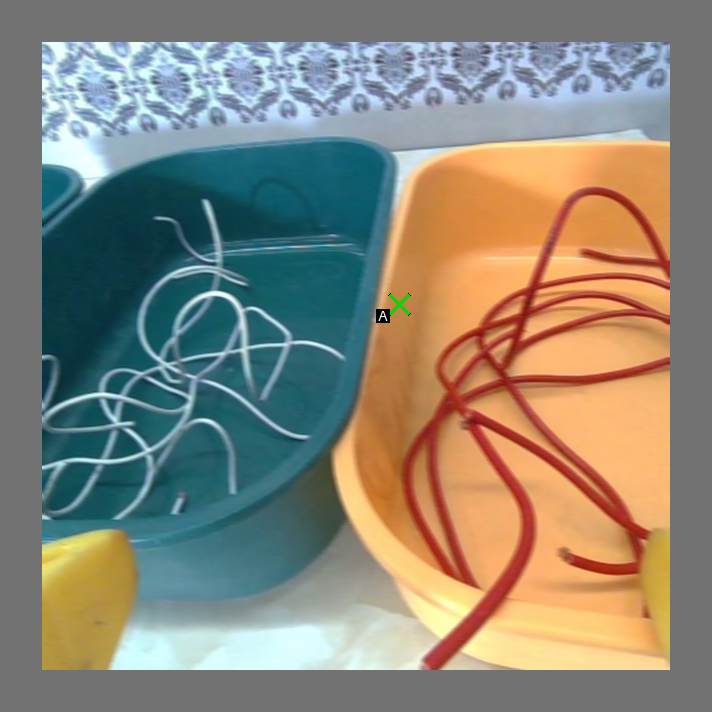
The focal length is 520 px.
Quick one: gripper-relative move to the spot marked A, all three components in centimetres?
0.5 cm to the right, 0.5 cm up and 12.1 cm forward
